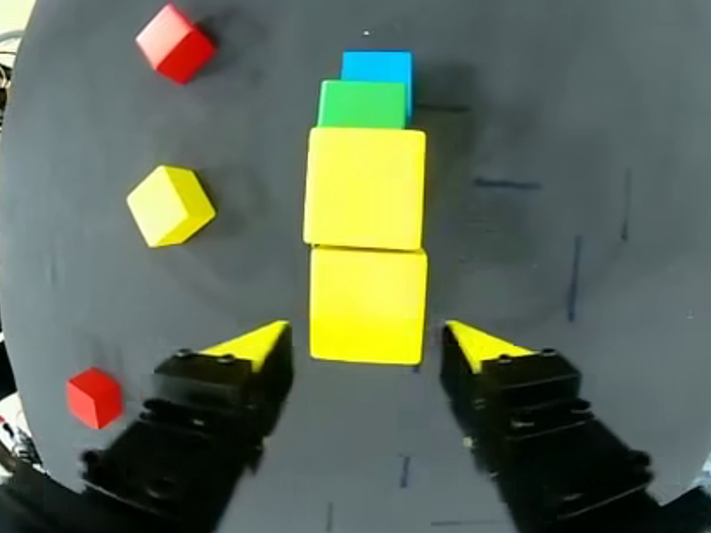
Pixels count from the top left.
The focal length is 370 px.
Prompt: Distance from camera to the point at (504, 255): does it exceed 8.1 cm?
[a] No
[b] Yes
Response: [b]

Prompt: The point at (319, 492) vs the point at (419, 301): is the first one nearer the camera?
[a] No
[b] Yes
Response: [a]

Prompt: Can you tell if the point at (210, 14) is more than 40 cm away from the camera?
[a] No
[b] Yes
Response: [a]

